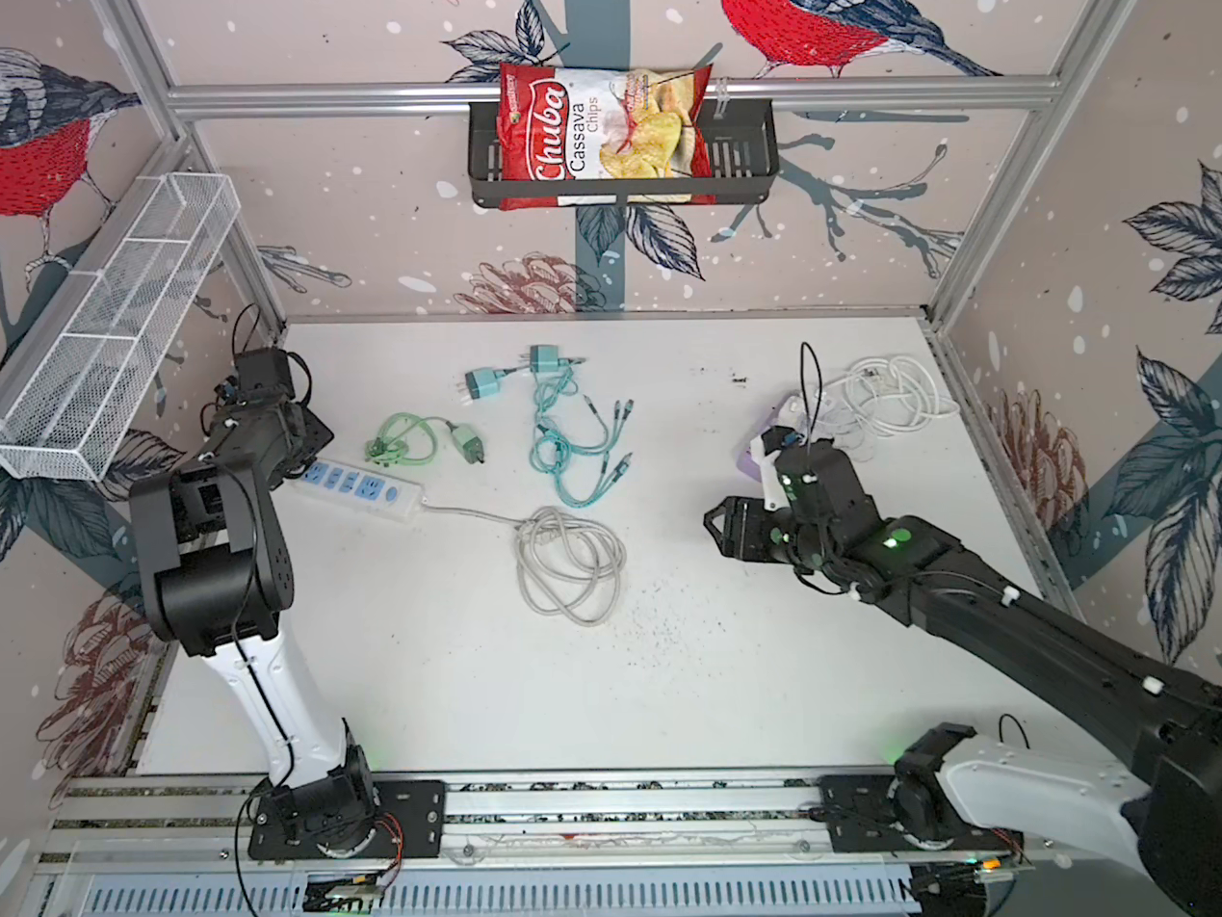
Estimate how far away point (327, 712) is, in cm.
65.7
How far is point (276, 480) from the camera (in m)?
0.906
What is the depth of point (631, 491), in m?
1.023
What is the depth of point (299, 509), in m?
1.006
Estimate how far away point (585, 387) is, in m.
1.138
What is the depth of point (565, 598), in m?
0.904
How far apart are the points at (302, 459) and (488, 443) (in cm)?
26.8
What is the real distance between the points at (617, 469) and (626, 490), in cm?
3.3
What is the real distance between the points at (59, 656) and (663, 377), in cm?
86.9
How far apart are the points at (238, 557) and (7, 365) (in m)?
0.385
